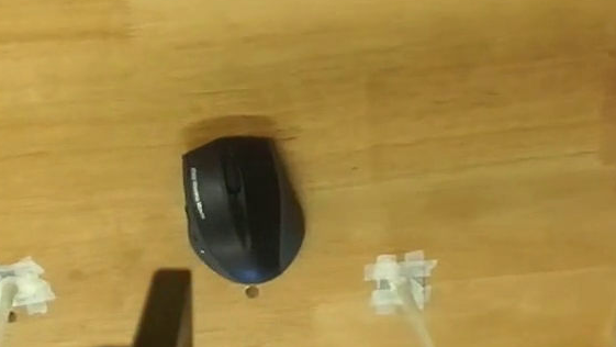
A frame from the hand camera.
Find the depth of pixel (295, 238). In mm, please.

494 millimeters.

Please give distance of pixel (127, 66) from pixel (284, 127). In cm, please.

9.8 centimeters.

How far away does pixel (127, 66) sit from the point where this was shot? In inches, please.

17.8 inches.

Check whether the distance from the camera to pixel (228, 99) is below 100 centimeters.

Yes.

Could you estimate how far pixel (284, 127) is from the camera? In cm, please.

48.1 centimeters.

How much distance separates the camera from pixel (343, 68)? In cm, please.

47.0 centimeters.

